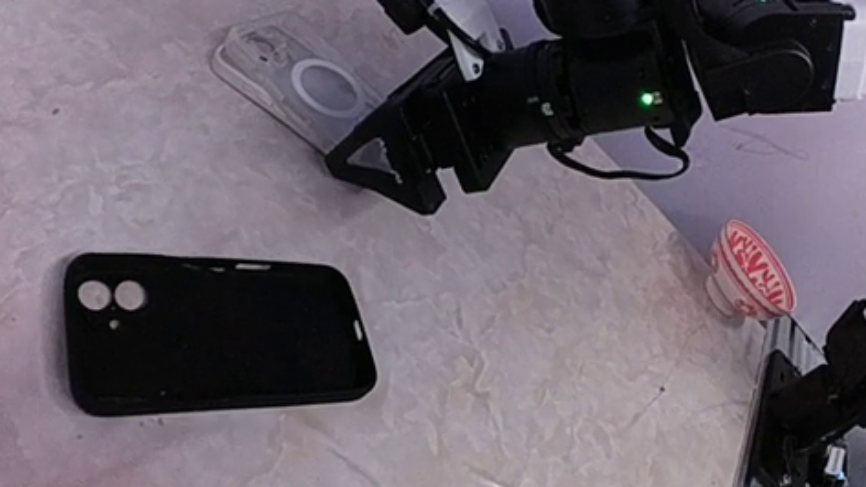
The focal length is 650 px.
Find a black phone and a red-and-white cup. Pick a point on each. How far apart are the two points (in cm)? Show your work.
Black phone: at (167, 332), depth ≈ 26.0 cm
Red-and-white cup: at (749, 284), depth ≈ 58.3 cm
Difference across the image ≈ 37.4 cm
Depth difference = 58.3 − 26.0 = 32.3 cm
Distance = √(difference across the image² + depth difference²) = √(37.4² + 32.3²) = 49.4 cm
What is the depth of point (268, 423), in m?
0.27
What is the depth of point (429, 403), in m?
0.34
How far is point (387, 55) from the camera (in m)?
0.53
